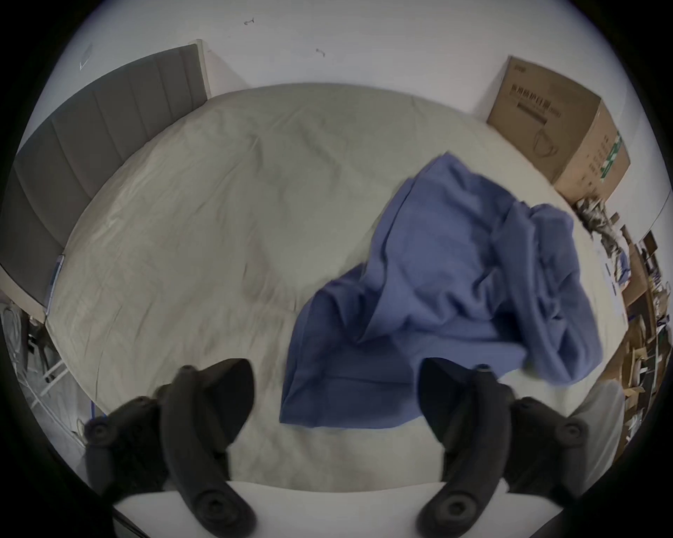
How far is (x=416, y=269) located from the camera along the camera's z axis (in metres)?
0.17

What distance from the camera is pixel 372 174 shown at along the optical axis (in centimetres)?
23.7

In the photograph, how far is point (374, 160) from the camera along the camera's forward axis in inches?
10.04

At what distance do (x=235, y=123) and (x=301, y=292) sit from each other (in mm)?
443

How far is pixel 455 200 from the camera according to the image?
0.21 m

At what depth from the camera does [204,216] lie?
0.617 ft

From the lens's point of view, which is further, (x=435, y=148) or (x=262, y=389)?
(x=435, y=148)

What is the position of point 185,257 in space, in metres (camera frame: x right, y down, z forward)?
(-0.151, -0.012, 0.161)

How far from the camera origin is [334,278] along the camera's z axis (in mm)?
160

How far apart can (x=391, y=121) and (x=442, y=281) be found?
0.40 m

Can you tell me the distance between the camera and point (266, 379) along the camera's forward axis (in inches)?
4.88

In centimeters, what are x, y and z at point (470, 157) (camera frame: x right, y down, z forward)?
(28.8, -24.2, 31.9)

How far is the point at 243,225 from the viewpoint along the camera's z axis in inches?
7.23

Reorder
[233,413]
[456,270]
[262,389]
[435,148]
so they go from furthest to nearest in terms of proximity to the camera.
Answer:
[435,148]
[456,270]
[262,389]
[233,413]

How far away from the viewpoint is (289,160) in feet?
0.80

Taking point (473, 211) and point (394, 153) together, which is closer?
point (473, 211)

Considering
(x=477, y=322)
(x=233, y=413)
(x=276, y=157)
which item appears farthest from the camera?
(x=276, y=157)

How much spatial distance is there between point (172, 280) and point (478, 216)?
0.35 meters

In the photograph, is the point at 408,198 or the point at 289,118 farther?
the point at 289,118

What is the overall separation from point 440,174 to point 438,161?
0.135ft

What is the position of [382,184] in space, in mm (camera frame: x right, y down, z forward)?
(57, -106, 228)

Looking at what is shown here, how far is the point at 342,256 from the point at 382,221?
56mm

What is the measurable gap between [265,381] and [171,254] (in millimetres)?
160
